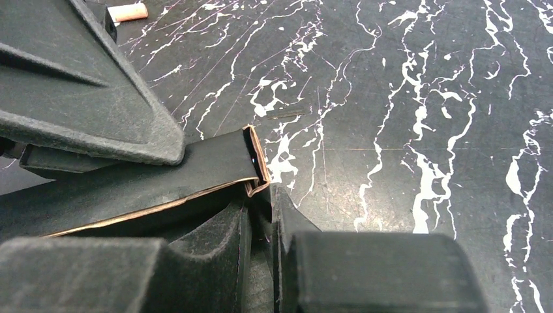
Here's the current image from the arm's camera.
Input: Estimate the camera's range to the spot at pixel x=456, y=30. (in millimeters)
Output: 273 millimetres
Input: Taking 420 millimetres as the threshold, is the spot at pixel x=493, y=82 beyond it from the camera? Yes or no?
Output: no
Input: Check which of the spot at pixel x=118, y=197 and the spot at pixel x=518, y=57 is farther from the camera.
Output: the spot at pixel x=518, y=57
Input: Which is closer: the spot at pixel x=215, y=227, the spot at pixel x=323, y=288?
Output: the spot at pixel x=323, y=288
Input: From the camera, how far is the spot at pixel x=30, y=134, in millimeters?
Output: 84 millimetres
